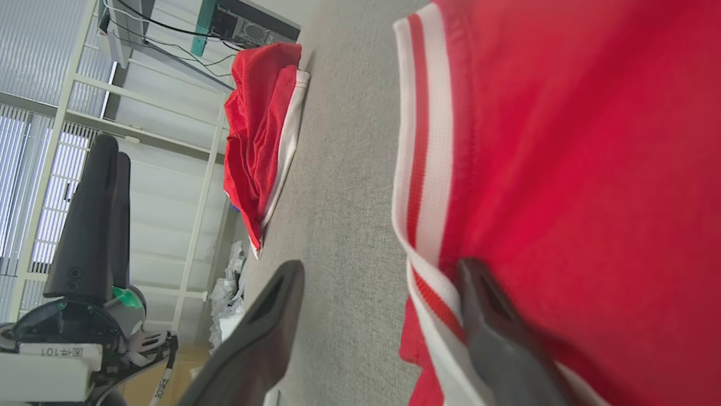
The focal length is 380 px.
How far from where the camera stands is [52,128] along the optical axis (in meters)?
2.119

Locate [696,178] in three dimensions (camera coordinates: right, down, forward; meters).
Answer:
(0.061, -0.005, 0.065)

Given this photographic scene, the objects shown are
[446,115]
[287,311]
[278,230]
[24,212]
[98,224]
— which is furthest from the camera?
[24,212]

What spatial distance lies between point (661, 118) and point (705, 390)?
51 mm

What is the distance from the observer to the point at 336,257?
8.80 inches

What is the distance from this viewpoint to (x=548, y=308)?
0.086 m

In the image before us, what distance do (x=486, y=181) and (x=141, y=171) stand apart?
2579 millimetres

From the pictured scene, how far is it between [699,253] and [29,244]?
275.2cm

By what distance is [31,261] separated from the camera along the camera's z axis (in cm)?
208.0

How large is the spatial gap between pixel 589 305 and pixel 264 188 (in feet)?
1.043

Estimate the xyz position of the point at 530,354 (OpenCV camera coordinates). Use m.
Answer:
(0.033, 0.030, 0.070)

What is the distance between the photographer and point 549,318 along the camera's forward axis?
0.280 ft

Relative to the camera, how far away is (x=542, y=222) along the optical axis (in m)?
0.091

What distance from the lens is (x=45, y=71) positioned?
210.2 cm

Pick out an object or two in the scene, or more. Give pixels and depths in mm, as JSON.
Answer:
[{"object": "red garment", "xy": [652, 160], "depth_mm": 73}]

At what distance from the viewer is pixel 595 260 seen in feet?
0.259

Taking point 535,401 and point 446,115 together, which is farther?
point 446,115

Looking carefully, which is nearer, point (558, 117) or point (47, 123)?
point (558, 117)
